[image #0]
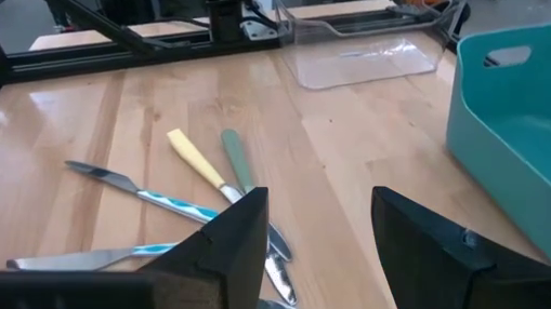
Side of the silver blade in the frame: left.
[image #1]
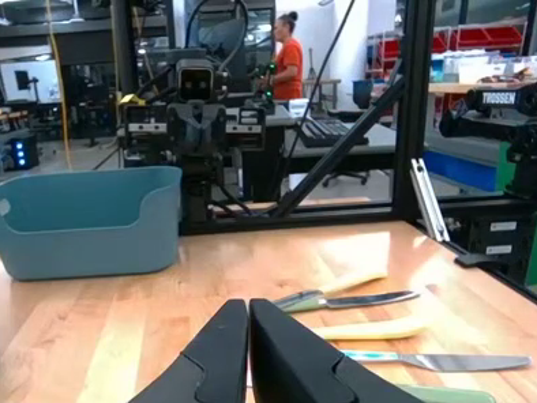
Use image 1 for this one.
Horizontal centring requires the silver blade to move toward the left.
